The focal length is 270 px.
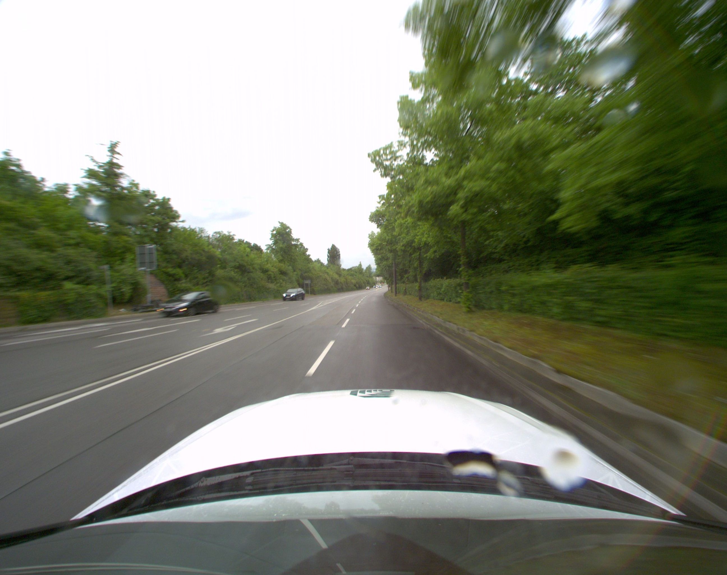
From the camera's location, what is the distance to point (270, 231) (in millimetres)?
49966

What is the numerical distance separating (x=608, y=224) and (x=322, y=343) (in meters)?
10.8

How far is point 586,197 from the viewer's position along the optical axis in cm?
419

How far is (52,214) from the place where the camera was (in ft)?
49.8

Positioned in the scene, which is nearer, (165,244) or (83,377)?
(83,377)

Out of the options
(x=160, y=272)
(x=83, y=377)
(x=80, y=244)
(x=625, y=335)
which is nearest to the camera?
(x=625, y=335)

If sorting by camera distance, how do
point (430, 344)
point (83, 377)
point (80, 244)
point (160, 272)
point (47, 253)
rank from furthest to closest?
1. point (160, 272)
2. point (80, 244)
3. point (47, 253)
4. point (430, 344)
5. point (83, 377)

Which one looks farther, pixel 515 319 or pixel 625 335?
pixel 515 319

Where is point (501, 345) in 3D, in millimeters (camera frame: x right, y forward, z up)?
(2743, 5599, -1205)

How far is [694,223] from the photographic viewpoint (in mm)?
7135

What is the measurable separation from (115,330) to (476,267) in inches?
879

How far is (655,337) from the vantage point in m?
4.12

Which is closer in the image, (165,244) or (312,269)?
(165,244)

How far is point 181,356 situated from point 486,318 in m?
8.56

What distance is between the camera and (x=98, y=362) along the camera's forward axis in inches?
243

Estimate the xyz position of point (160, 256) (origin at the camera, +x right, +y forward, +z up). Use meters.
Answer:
(-16.99, 22.21, 2.35)

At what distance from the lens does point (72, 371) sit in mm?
5484

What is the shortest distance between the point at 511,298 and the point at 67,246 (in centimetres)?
2247

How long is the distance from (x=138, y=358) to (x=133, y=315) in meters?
12.9

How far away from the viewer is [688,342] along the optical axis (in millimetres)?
3666

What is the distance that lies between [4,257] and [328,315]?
14.5 metres

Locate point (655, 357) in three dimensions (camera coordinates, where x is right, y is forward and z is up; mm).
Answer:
(3824, 3619, -944)

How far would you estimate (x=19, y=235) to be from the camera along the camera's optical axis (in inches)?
529
